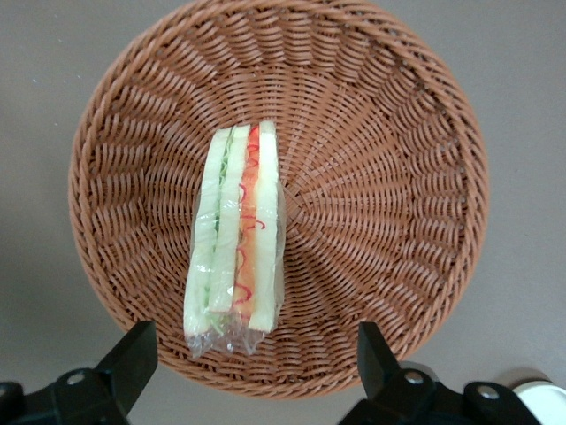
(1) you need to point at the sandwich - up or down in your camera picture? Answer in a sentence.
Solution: In the camera picture, the vertical way to aim at the sandwich is up.
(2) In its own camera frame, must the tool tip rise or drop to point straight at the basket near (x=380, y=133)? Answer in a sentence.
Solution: Pointing the TCP at the basket means moving it in the image up.
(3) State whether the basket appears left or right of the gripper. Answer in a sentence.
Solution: With respect to the fingers, the basket is located on the right.
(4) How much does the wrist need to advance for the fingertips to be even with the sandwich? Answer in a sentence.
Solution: Moving straight along its axis, the tool tip reaches the level of the sandwich after 36 millimeters.
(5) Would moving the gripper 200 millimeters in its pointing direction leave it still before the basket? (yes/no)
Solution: no
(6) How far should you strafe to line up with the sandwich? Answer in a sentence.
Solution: I need to move sideways to line up with the sandwich, and the move is 15 millimeters to the left.
